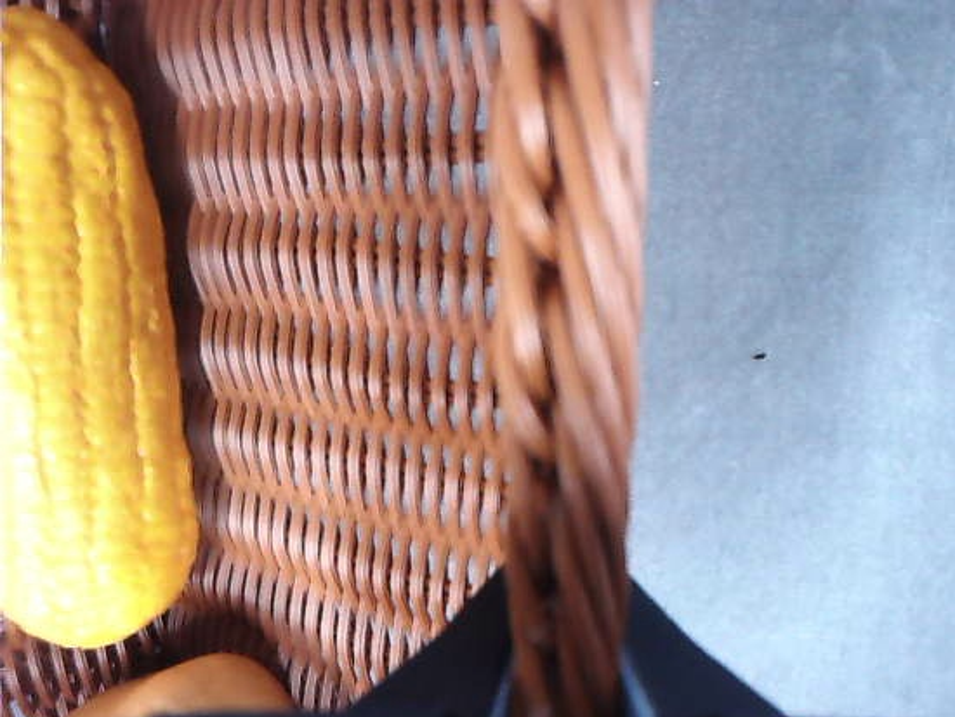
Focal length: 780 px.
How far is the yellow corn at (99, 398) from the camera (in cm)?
19.1
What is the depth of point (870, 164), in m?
0.32
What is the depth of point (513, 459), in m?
0.09
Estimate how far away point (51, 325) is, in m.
0.18
